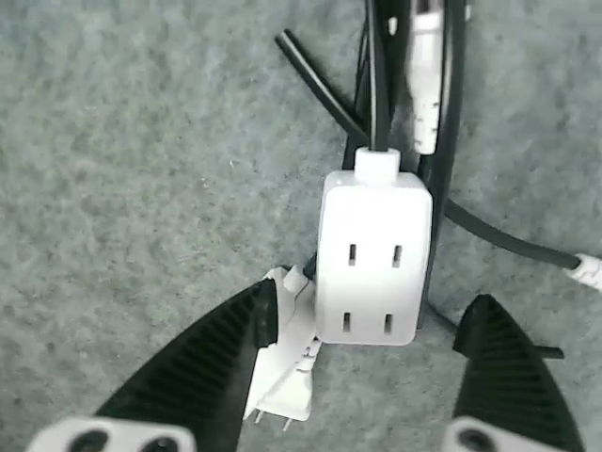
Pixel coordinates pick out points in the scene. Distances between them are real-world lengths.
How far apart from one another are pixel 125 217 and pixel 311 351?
80 mm

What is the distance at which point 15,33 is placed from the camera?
0.12m

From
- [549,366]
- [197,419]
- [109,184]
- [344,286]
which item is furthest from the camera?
[549,366]

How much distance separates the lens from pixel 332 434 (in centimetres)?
19.4

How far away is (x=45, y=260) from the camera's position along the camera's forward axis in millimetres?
152

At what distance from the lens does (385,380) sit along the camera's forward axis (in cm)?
18.2

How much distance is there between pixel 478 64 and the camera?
13.1 cm

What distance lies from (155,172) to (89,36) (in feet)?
0.14

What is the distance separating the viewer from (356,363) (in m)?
0.18

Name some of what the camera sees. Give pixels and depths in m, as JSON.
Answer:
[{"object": "loose white two-prong plug", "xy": [287, 372], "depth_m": 0.152}, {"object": "white outlet block", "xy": [373, 255], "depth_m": 0.117}]

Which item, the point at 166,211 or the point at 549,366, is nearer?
the point at 166,211

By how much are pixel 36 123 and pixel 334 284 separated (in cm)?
10.5

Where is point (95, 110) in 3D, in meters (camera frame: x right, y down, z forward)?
(-0.067, -0.036, 0.132)

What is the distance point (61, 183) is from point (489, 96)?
14.2cm

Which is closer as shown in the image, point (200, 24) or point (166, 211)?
point (200, 24)

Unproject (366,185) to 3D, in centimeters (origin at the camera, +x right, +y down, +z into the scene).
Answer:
(1.5, -1.1, 11.4)

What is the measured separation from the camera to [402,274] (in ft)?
0.39

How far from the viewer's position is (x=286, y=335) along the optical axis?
0.14 meters
